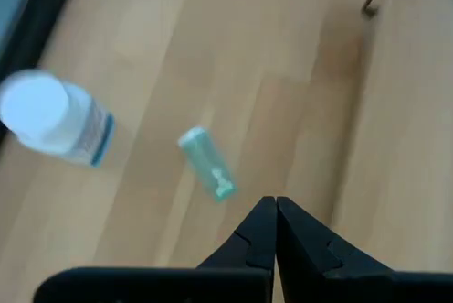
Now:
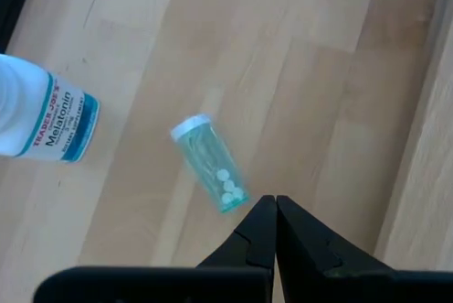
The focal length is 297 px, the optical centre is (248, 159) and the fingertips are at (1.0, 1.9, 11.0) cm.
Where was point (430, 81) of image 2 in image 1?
[360, 109]
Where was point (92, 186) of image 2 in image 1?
[109, 186]
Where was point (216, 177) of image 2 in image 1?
[212, 174]
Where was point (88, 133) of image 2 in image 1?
[106, 143]
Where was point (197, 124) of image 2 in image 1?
[197, 134]
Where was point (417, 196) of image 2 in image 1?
[356, 192]
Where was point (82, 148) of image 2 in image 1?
[102, 155]
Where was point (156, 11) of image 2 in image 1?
[161, 47]
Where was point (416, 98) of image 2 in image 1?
[354, 116]
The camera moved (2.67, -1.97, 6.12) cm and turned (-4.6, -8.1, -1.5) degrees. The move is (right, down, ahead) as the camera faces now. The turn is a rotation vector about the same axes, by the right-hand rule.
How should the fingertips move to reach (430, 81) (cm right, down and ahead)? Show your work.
Match in image 1: (360, 109)
Lens distortion: small, but the point shifts too little to triangulate reliably
Depth by eye ≈ 16.7 cm
Right of the camera ≈ 10.4 cm
Down from the camera ≈ -4.4 cm
From the fingertips = (right, down, depth) − fingertips = (10.4, -4.4, 16.7) − (1.0, 1.9, 11.0) = (9.4, -6.3, 5.7) cm
Would the fingertips close on that exact spot? no
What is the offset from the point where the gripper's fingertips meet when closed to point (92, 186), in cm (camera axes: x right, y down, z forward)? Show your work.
Match in image 1: (109, 186)
Lens distortion: small
With the camera's turn undone = (109, 186) rotated by (4.6, 8.1, 1.5) degrees = (157, 158)
Shift in x = 157 − 92 = 65 px
Pixels from centre = 157 − 248 = -91 px
Depth = (focal length × move right − pixels from centre × move ahead) ÷ shift = (297 × 2.67 − (-91) × 6.12) ÷ 65 = (792.99 − (-556.92)) ÷ 65 = 1349.91 ÷ 65 = 20.8 cm
Right of the camera = (x − centre x) × depth ÷ focal length = (92 − 248) × 20.8 ÷ 297 = -10.9 cm
Down from the camera = (y − centre y) × depth ÷ focal length = (186 − 159) × 20.8 ÷ 297 = 1.9 cm
From the fingertips = (right, down, depth) − fingertips = (-10.9, 1.9, 20.8) − (1.0, 1.9, 11.0) = (-11.9, 0.0, 9.8) cm
Would the fingertips close on that exact spot? no
